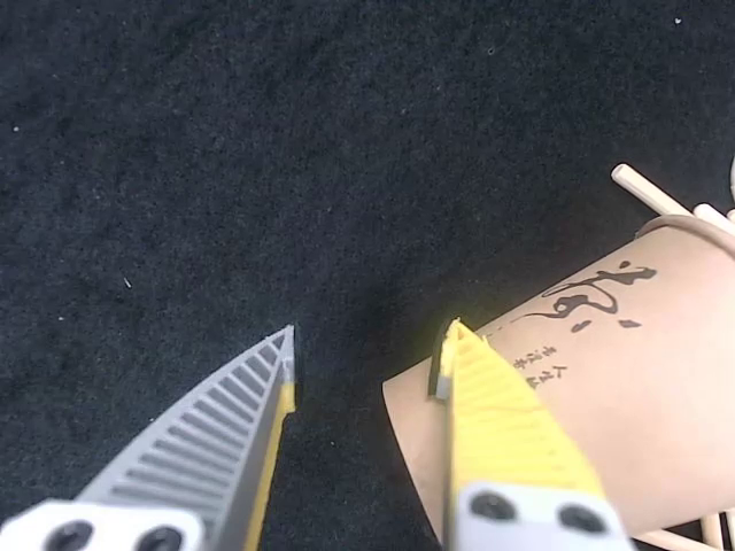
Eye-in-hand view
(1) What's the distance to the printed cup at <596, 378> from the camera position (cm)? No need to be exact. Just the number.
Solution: 11
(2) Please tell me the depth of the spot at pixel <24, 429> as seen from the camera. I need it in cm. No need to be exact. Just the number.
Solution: 16
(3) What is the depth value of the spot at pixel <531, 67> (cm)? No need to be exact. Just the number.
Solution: 16
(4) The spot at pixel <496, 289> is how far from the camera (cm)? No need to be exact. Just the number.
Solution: 17
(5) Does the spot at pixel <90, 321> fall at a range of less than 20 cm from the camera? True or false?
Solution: True.
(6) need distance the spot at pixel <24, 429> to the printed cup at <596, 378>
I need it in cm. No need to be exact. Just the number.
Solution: 16
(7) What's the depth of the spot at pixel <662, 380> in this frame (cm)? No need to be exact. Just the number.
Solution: 10
